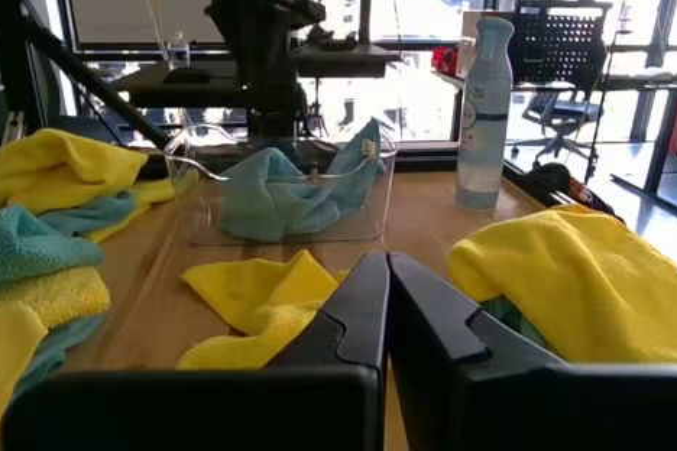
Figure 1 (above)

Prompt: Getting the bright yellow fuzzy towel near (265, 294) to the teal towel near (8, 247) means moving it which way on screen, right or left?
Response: left

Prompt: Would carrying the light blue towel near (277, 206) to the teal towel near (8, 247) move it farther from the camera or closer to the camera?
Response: closer

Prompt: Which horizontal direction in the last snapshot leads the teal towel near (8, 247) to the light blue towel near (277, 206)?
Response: right

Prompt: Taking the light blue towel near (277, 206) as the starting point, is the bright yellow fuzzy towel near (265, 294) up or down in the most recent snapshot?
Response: down

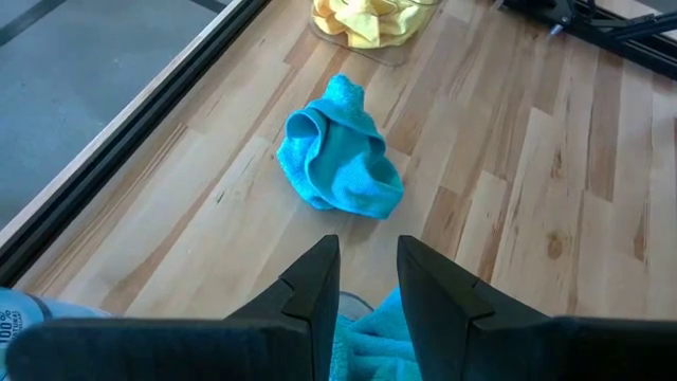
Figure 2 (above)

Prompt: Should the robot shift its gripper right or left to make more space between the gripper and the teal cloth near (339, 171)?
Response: right

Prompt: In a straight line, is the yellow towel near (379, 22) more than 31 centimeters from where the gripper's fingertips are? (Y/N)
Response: Y

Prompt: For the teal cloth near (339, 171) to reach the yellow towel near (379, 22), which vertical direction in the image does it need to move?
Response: up

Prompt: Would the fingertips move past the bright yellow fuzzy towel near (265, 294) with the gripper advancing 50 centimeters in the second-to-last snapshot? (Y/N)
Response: Y

